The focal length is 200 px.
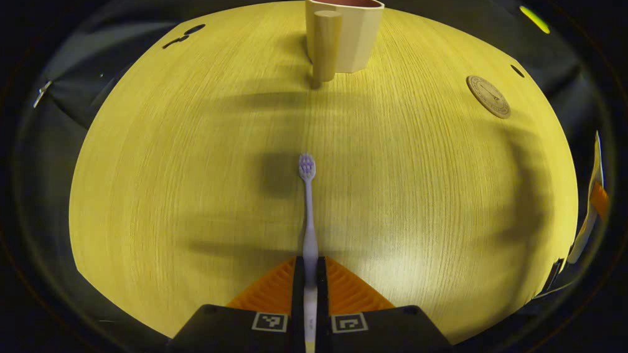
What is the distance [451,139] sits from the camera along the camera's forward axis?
0.550 ft

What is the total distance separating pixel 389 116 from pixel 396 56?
12.7 cm

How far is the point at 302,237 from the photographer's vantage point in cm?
14.0

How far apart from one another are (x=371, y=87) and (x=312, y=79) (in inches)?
2.46

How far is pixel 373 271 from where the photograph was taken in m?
0.133

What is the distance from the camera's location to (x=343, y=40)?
13.7 cm

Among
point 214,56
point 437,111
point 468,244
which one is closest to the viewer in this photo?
point 468,244

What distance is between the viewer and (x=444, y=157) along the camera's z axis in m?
0.161

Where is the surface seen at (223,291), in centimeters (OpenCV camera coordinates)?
(-7.2, 10.5, 12.3)

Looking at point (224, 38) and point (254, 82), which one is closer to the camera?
point (254, 82)

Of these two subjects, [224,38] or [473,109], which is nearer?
[473,109]

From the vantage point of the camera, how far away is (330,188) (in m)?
0.151

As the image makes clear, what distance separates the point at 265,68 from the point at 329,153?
5.46 inches

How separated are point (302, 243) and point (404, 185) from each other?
0.096 m

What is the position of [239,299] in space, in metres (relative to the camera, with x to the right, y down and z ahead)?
(-0.038, 0.073, 0.080)

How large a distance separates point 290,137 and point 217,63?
0.561 ft

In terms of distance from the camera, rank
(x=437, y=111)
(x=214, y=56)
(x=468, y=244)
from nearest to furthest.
(x=468, y=244) → (x=437, y=111) → (x=214, y=56)

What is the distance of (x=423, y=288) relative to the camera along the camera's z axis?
4.98 inches

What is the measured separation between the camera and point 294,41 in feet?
0.688

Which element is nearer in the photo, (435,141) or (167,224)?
(167,224)

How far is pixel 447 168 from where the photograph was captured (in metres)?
0.158

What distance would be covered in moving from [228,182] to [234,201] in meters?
0.019

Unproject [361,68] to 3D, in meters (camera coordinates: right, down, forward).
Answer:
(0.052, -0.135, 0.187)
